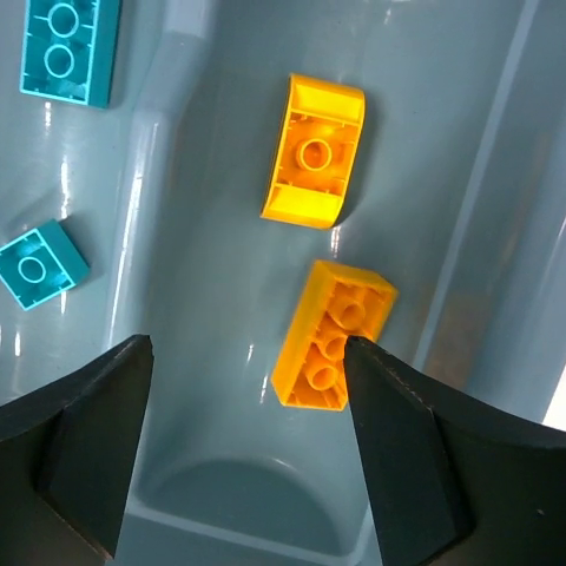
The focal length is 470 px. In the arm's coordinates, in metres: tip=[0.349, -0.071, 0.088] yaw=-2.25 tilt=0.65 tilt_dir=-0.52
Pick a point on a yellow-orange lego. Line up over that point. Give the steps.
Yellow-orange lego: at (324, 117)
Going straight down, the gripper lands at: (267, 290)
Error right in the image: about 0.025 m
Error up in the image: about 0.077 m
Image right, in the arm's axes = (cos(yaw), sin(yaw)) = (cos(-2.25), sin(-2.25)) = (-0.628, -0.778)
Image up, in the arm's axes = (-sin(yaw), cos(yaw)) = (0.778, -0.628)
Move = error right * image right + error up * image up = 0.025 * (-0.628, -0.778) + 0.077 * (0.778, -0.628) = (0.044, -0.068) m
Goal = tip + move = (0.349, -0.071) + (0.044, -0.068) = (0.393, -0.139) m
Distance to move = sqrt(0.044^2 + (-0.068)^2) = 0.081 m
Lined up before moving (within 0.02 m)? 0.081 >= 0.02, so no
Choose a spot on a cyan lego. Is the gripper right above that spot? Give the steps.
Cyan lego: at (70, 34)
Going straight down, the gripper lands at: (267, 290)
Error right in the image: about -0.082 m
Error up in the image: about 0.113 m
Image right, in the arm's axes = (cos(yaw), sin(yaw)) = (cos(-2.25), sin(-2.25)) = (-0.628, -0.778)
Image up, in the arm's axes = (-sin(yaw), cos(yaw)) = (0.778, -0.628)
Move = error right * image right + error up * image up = -0.082 * (-0.628, -0.778) + 0.113 * (0.778, -0.628) = (0.139, -0.007) m
Goal = tip + move = (0.349, -0.071) + (0.139, -0.007) = (0.488, -0.078) m
Distance to move = sqrt(0.139^2 + (-0.007)^2) = 0.139 m
Lined up (within 0.02 m)? 0.139 >= 0.02, so no
